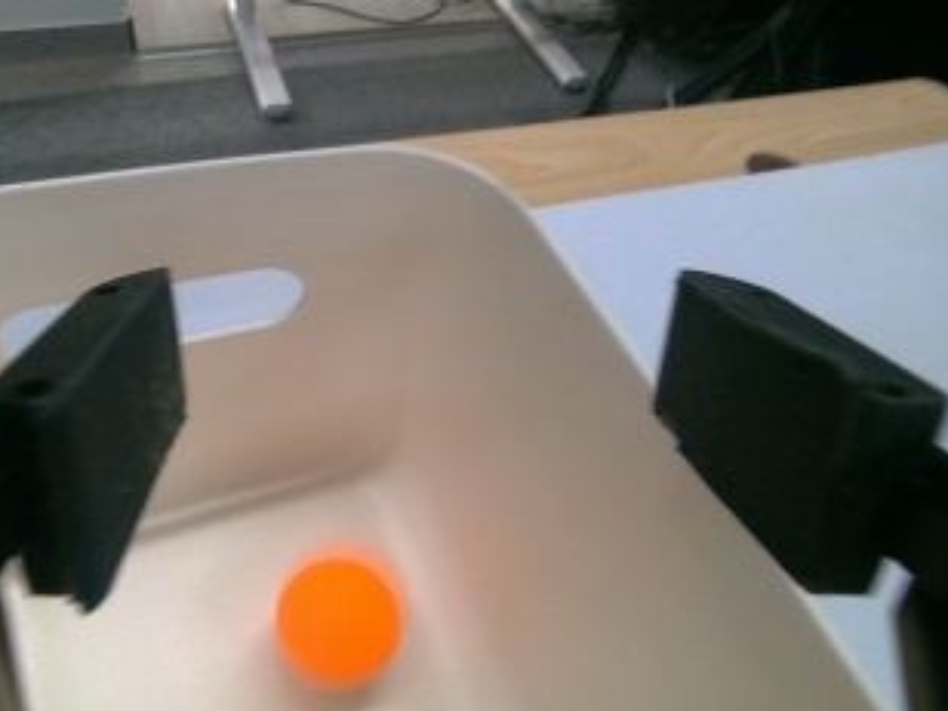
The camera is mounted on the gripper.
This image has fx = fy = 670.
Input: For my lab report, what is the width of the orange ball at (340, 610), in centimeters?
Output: Just about 4.1 cm.
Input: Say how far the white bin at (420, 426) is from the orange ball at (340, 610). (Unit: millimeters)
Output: Looks like 69 mm.
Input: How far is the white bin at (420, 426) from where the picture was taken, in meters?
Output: Roughly 0.243 m.
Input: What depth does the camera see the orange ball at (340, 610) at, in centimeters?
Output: 22.3 cm from the camera.
